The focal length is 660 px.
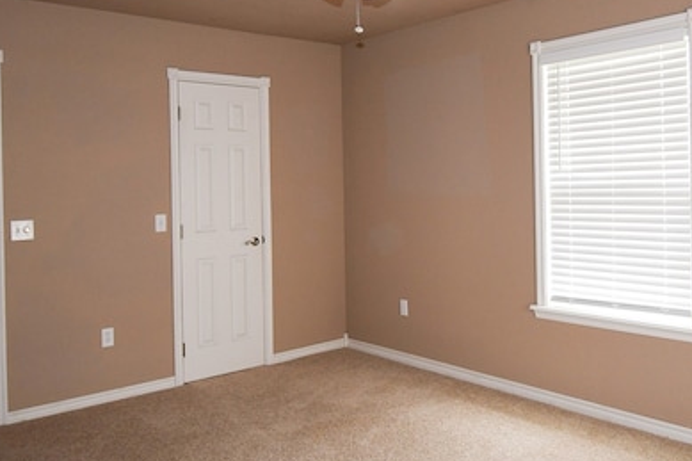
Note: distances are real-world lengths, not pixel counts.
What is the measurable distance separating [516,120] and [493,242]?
0.87 m

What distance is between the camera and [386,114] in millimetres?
5366

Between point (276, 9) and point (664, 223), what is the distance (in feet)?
9.45

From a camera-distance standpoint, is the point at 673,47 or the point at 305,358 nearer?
the point at 673,47

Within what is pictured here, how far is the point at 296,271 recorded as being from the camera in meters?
5.65

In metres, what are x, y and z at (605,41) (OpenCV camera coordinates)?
(1.52, -1.10, 3.66)

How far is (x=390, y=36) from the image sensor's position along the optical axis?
17.2 feet

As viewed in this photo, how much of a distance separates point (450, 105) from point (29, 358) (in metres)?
3.25

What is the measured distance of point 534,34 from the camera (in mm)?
4100

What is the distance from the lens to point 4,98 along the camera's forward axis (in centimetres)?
437

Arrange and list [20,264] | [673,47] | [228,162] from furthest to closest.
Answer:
[228,162] > [20,264] > [673,47]

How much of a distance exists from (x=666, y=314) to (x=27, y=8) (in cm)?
434

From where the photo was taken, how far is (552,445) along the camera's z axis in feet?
11.7

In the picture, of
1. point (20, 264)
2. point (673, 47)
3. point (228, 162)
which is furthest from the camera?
point (228, 162)

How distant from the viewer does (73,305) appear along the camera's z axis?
4677mm

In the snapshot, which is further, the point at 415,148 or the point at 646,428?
the point at 415,148

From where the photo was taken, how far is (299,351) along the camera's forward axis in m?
5.67

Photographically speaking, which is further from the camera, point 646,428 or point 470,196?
point 470,196

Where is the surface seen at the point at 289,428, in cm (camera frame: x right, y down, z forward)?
(-32, 117, 410)

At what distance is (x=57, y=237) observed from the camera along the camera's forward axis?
4.59 metres

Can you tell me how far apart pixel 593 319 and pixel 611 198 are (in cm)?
74

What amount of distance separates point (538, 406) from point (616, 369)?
0.60 metres

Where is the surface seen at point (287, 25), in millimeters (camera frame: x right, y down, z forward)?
(-440, -1558, 5020)
